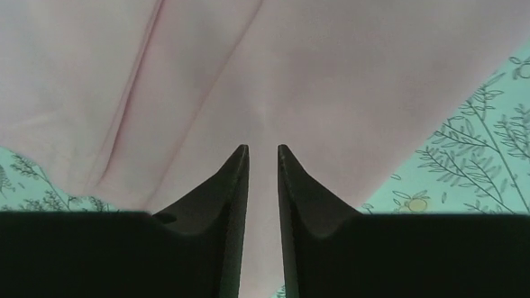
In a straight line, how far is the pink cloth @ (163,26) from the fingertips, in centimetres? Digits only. 7.4
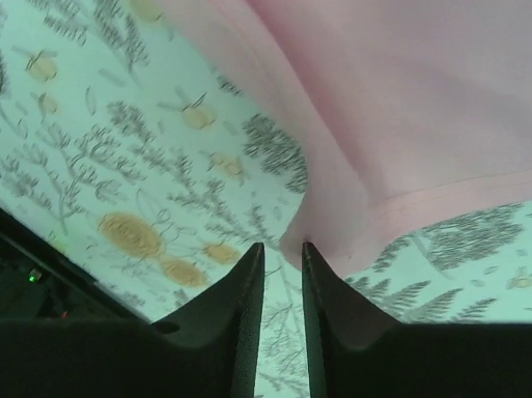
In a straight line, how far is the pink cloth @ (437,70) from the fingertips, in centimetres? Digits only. 8.2
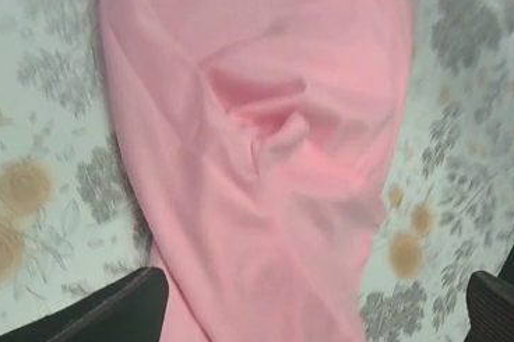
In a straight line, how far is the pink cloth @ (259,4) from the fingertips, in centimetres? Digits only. 34.0
